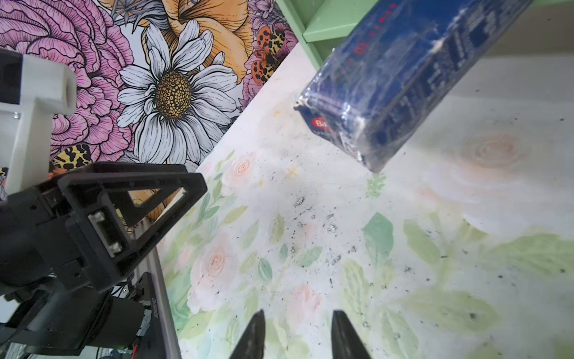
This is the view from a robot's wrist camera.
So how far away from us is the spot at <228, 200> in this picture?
43.0 cm
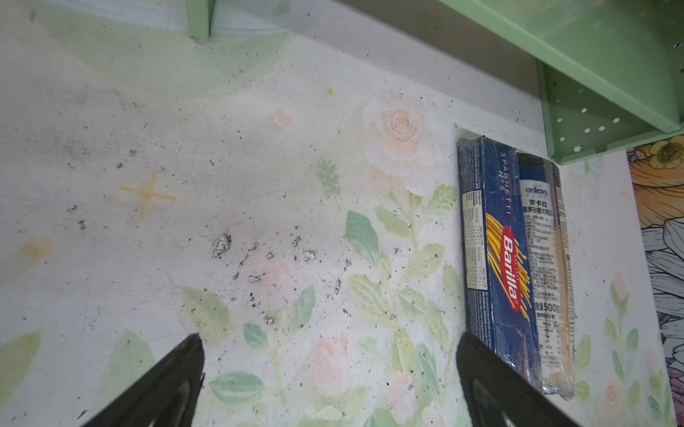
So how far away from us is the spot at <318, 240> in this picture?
21.7 cm
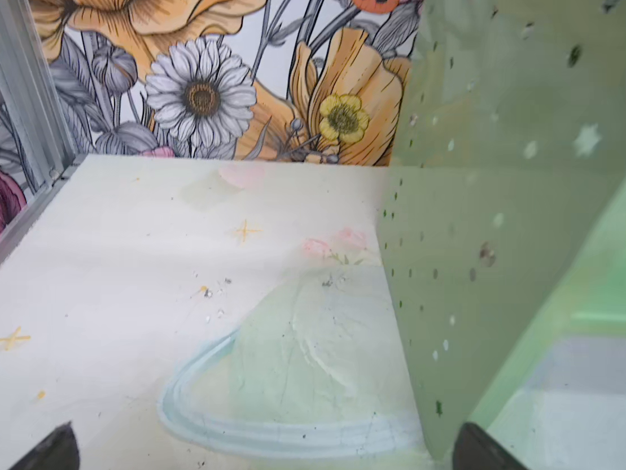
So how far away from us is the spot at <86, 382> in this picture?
21.8 cm
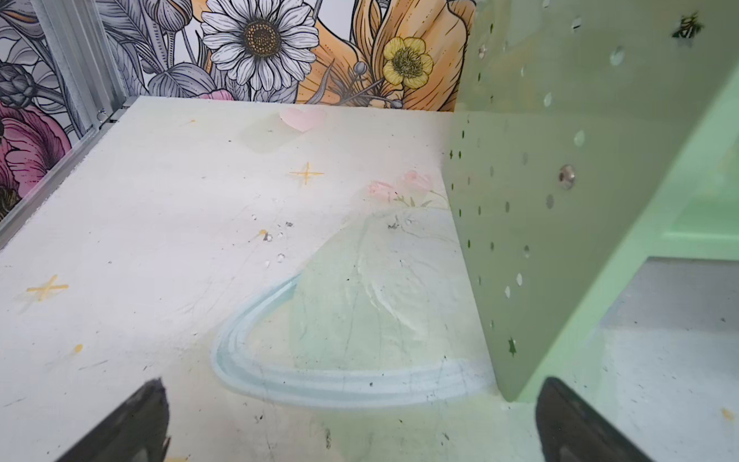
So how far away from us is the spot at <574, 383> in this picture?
21.2 cm
